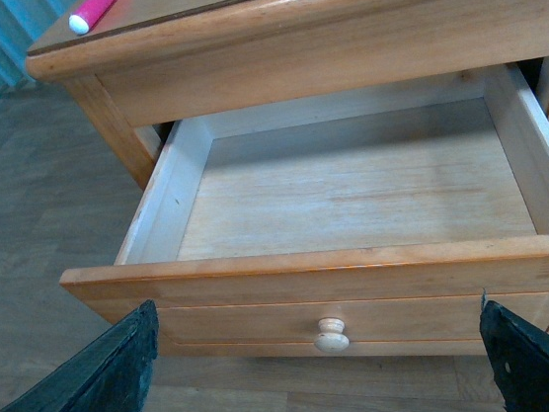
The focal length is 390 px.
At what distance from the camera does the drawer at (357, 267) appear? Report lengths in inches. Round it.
9 inches
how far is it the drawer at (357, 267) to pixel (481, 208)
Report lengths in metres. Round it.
0.19 metres
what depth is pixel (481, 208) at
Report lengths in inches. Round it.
14 inches
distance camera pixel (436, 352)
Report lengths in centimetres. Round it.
31 centimetres
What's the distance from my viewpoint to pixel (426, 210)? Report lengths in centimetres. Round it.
37 centimetres
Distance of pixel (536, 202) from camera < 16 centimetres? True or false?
False
